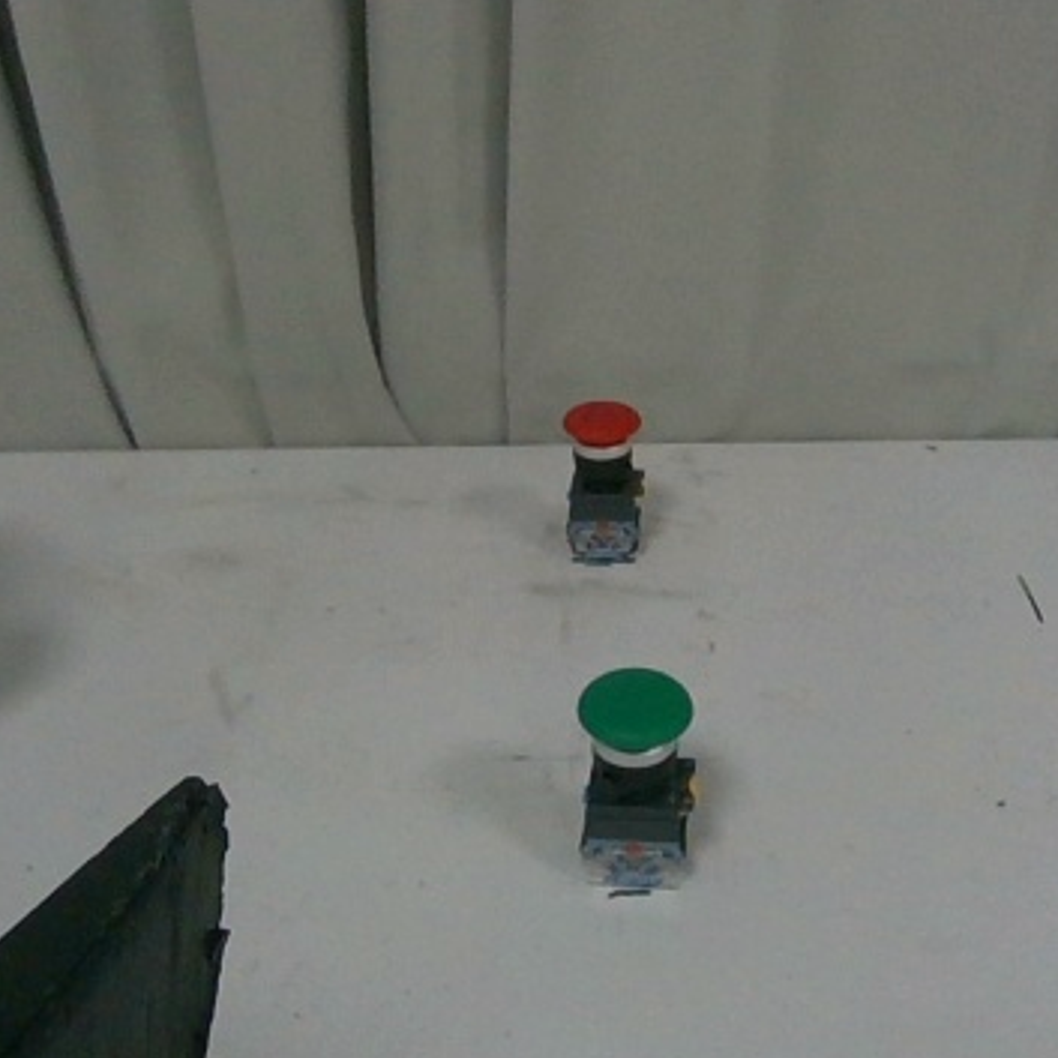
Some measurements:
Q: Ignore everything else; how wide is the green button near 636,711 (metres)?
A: 0.037 metres.
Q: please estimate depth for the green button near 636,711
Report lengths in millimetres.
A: 391 millimetres.
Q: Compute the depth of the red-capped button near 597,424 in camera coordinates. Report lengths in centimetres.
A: 58.0 centimetres.
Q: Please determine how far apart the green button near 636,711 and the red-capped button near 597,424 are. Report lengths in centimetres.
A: 21.8 centimetres.
